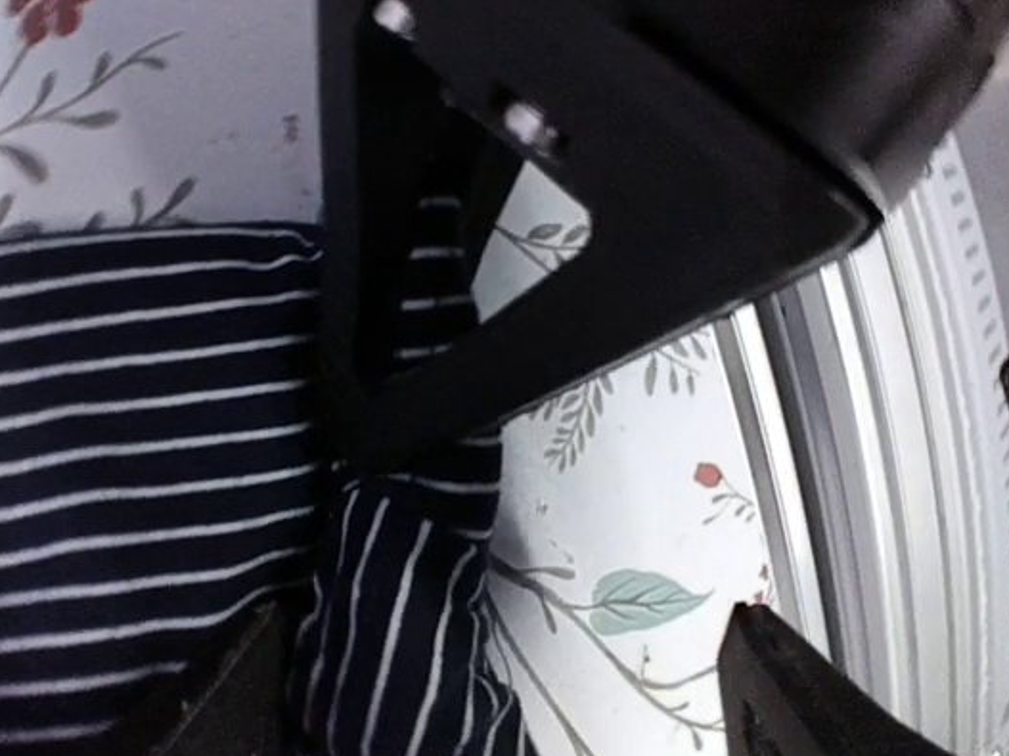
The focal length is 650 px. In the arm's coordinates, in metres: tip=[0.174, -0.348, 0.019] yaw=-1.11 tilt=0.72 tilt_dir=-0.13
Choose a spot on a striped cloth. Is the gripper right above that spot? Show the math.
Striped cloth: pixel (119, 475)
Going straight down, the gripper lands at: (489, 627)
Error right in the image ≈ -0.059 m
Error up in the image ≈ 0.025 m
Image right, in the arm's axes = (cos(yaw), sin(yaw)) = (cos(-1.11), sin(-1.11)) = (0.445, -0.896)
Image up, in the arm's axes = (-sin(yaw), cos(yaw)) = (0.896, 0.445)
Move = error right * image right + error up * image up = -0.059 * (0.445, -0.896) + 0.025 * (0.896, 0.445) = (-0.004, 0.064) m
Target = tip + move = (0.174, -0.348) + (-0.004, 0.064) = (0.170, -0.284) m
Length of the move = sqrt((-0.004)^2 + 0.064^2) = 0.064 m
Lined up (within 0.02 m)? 0.064 >= 0.02, so no
